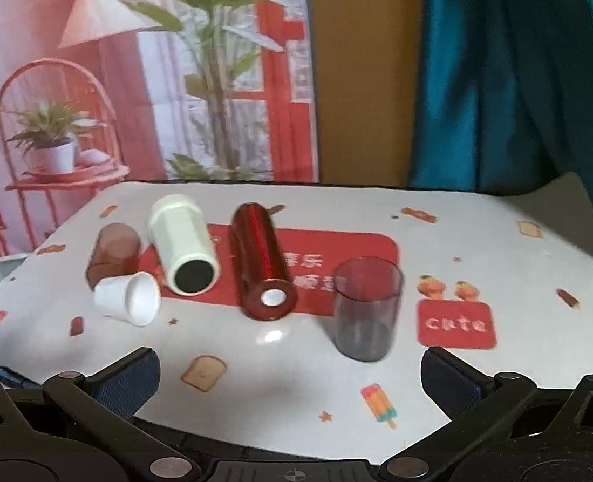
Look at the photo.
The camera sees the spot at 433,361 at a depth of 122 mm.
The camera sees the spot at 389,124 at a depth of 726 mm.
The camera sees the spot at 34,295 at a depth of 525 mm.
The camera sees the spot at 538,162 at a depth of 599 mm.
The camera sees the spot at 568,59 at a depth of 388 mm.
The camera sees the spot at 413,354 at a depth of 407 mm.
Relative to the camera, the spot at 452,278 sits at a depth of 502 mm.
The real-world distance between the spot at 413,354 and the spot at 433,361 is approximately 308 mm.
